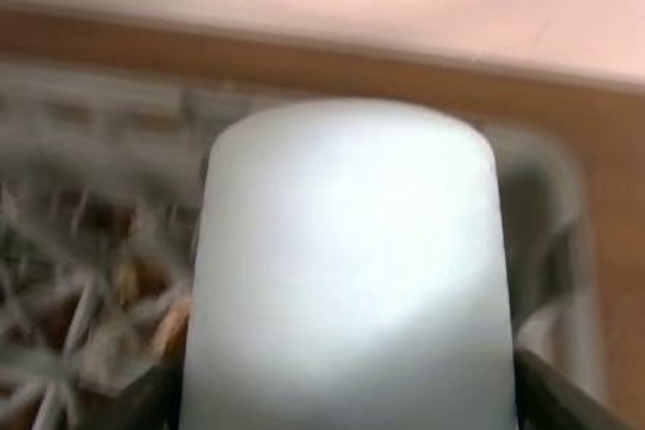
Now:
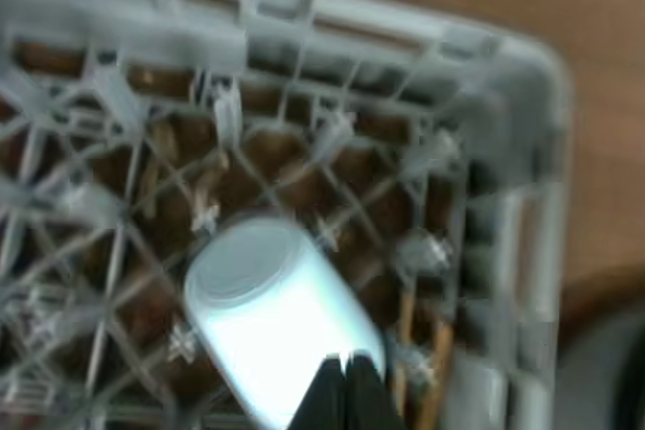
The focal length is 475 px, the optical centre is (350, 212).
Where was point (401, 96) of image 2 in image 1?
hidden
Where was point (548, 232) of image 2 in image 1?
[582, 372]
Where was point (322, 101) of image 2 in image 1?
hidden
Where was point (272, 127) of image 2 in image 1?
hidden
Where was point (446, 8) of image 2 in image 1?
hidden
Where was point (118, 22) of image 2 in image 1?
[76, 160]
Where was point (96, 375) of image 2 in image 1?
out of view
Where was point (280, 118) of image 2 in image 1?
hidden
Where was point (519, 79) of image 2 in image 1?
[516, 176]
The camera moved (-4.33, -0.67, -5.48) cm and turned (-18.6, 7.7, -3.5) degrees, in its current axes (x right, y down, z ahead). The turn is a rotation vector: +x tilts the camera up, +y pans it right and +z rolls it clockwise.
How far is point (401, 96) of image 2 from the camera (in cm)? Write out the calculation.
In image 1: hidden, so can't triangulate
Depth ≈ 30.5 cm
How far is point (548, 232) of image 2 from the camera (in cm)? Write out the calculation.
In image 1: (582, 372)
Lens distortion: small
Without the rotation = (582, 372) rotated by (18.6, -7.7, 3.5) degrees = (492, 219)
Shift in x = 492 - 548 = -56 px
Pixels from centre = 492 - 350 = 142 px
Depth = (focal length × move right - pixels from centre × move ahead) / shift = (475 × (-4.33) - 142 × (-5.48)) / (-56) = (-2056.75 - (-778.16)) / (-56) = -1278.59 / (-56) = 22.8 cm
